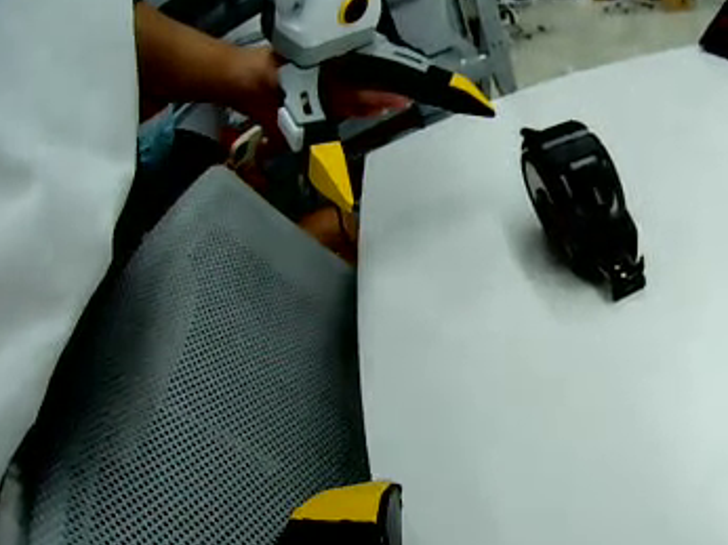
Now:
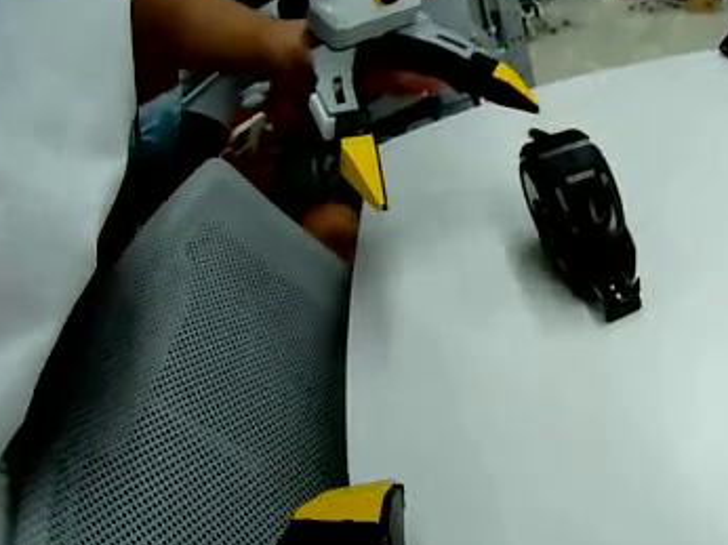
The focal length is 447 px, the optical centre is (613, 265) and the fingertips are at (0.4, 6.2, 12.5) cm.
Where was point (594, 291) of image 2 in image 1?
[600, 272]
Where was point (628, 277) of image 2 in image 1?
[631, 257]
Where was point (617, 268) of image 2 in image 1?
[620, 249]
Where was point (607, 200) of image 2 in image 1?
[608, 185]
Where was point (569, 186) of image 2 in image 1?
[572, 172]
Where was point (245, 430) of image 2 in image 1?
[258, 430]
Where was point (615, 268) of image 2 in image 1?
[618, 249]
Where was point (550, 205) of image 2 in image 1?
[554, 191]
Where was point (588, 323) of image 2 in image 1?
[594, 303]
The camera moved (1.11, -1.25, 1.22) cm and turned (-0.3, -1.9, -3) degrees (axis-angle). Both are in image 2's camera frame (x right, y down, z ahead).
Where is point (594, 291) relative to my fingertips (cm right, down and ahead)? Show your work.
In image 1: (600, 272)
Lens distortion: small
With the camera's turn undone = (600, 272) rotated by (0.3, 1.9, 3) degrees = (615, 269)
Shift in y = 269 − 291 = -22 px
Pixels from centre = 269 − 265 = 4 px
Depth = (focal length × move down − pixels from centre × move ahead) ÷ shift = (447 × (-1.25) − 4 × 1.22) ÷ (-22) = (-558.75 − 4.88) ÷ (-22) = -563.63 ÷ (-22) = 25.6 cm
Right of the camera = (x − centre x) × depth ÷ focal length = (594 − 613) × 25.6 ÷ 447 = -1.1 cm
Down from the camera = (y − centre y) × depth ÷ focal length = (291 − 265) × 25.6 ÷ 447 = 1.5 cm
Offset = (right, down, depth) − fingertips = (-1.1, 1.5, 25.6) − (0.4, 6.2, 12.5) = (-1.5, -4.7, 13.1) cm
Would closing now pinch that exact spot? no
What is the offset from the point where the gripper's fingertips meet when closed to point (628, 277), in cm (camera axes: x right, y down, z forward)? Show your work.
In image 1: (631, 257)
Lens distortion: small
With the camera's turn undone = (631, 257) rotated by (0.3, 1.9, 3) degrees = (646, 256)
Shift in y = 256 − 277 = -21 px
Pixels from centre = 256 − 265 = -9 px
Depth = (focal length × move down − pixels from centre × move ahead) ÷ shift = (447 × (-1.25) − (-9) × 1.22) ÷ (-21) = (-558.75 − (-10.98)) ÷ (-21) = -547.77 ÷ (-21) = 26.1 cm
Right of the camera = (x − centre x) × depth ÷ focal length = (628 − 613) × 26.1 ÷ 447 = 0.9 cm
Down from the camera = (y − centre y) × depth ÷ focal length = (277 − 265) × 26.1 ÷ 447 = 0.7 cm
Offset = (right, down, depth) − fingertips = (0.9, 0.7, 26.1) − (0.4, 6.2, 12.5) = (0.5, -5.5, 13.6) cm
Would closing now pinch that exact spot? no
